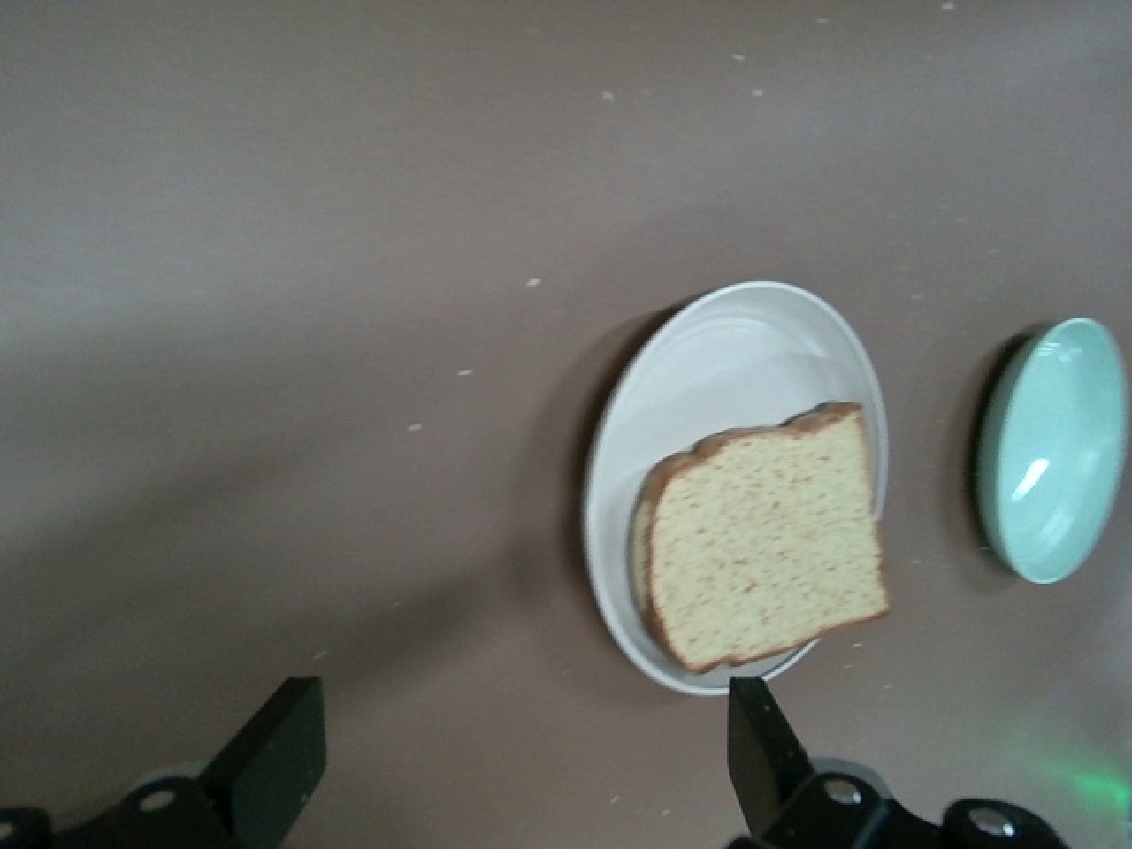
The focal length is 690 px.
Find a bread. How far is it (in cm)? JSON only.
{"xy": [761, 538], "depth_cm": 32.9}
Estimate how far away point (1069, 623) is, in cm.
61.3
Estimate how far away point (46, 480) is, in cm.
20.1
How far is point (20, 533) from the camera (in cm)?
19.9
